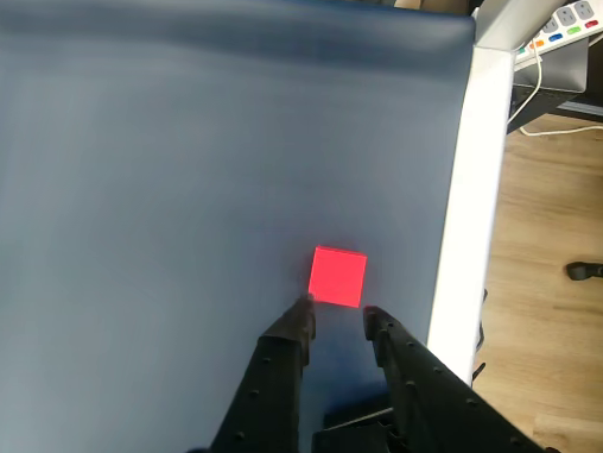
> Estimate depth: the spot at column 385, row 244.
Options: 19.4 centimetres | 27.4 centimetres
19.4 centimetres
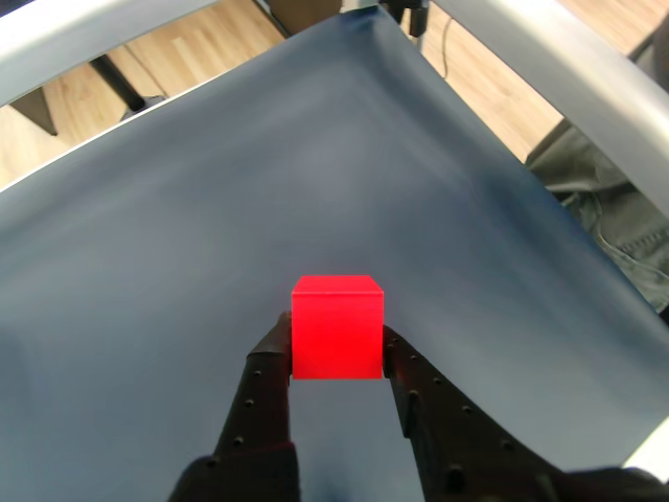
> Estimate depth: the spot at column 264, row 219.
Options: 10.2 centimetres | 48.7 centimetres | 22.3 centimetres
22.3 centimetres
